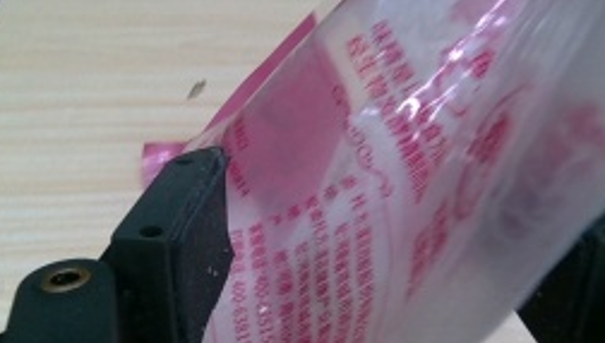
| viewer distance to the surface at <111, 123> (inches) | 9.4 |
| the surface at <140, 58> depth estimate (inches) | 10.8 |
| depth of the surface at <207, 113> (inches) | 9.8 |
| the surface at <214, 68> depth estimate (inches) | 10.8 |
